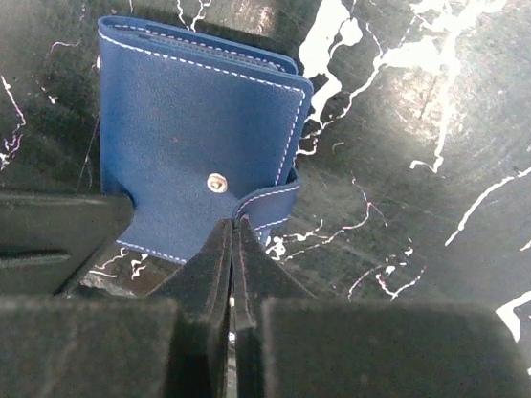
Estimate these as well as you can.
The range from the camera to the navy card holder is 14.3 cm.
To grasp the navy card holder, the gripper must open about 7.5 cm.
